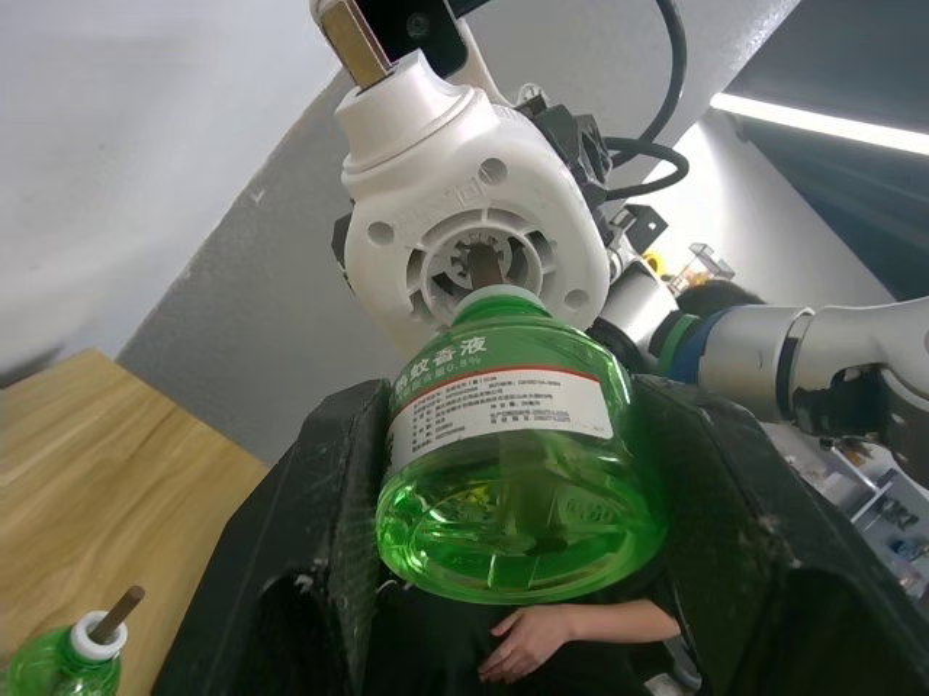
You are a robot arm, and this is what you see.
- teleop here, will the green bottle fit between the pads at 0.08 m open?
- yes
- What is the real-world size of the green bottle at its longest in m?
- 0.053 m
